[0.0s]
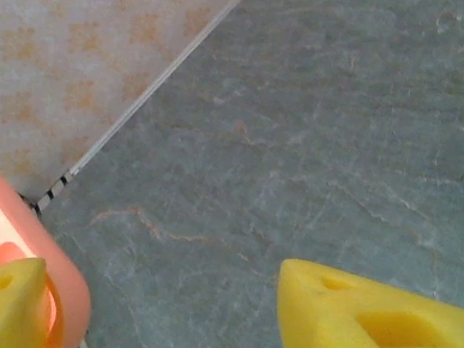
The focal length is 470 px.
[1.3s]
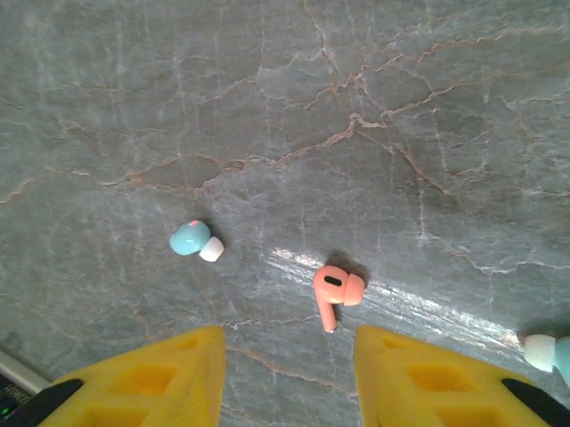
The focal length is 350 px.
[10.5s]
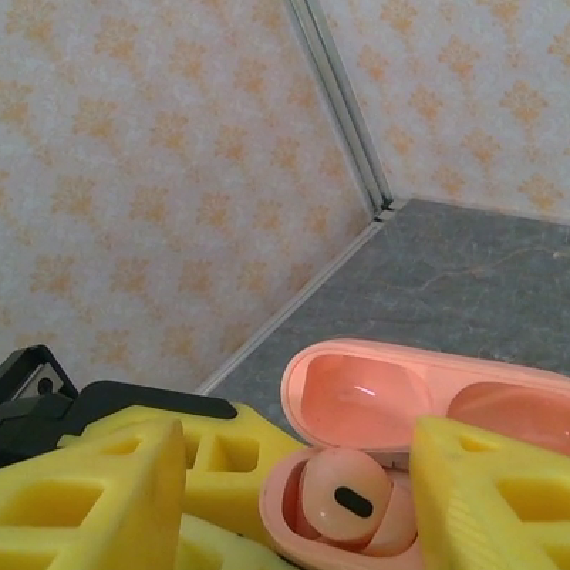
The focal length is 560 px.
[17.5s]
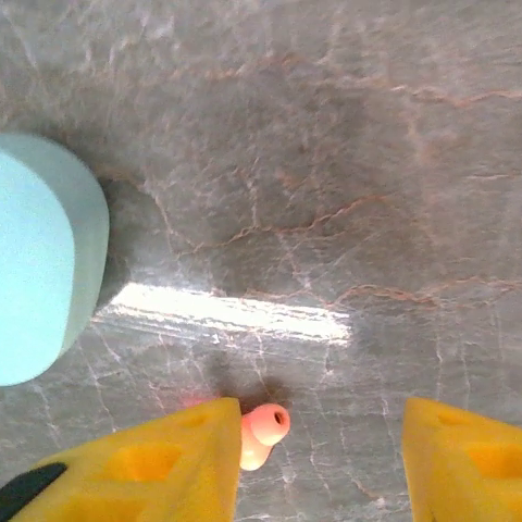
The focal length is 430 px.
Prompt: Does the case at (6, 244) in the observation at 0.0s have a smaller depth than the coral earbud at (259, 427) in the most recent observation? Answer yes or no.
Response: Yes

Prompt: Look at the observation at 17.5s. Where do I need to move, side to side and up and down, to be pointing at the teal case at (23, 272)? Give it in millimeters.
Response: Left: 65 mm, up: 30 mm

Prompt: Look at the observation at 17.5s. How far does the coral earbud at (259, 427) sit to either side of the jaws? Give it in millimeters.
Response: Left: 19 mm

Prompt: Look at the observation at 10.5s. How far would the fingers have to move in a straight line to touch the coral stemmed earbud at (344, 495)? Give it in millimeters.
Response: 14 mm

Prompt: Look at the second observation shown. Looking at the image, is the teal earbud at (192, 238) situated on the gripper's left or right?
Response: Left

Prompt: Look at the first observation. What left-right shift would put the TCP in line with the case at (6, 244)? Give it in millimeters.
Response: Left: 36 mm

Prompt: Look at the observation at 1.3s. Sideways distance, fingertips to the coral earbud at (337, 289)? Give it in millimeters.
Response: Right: 19 mm

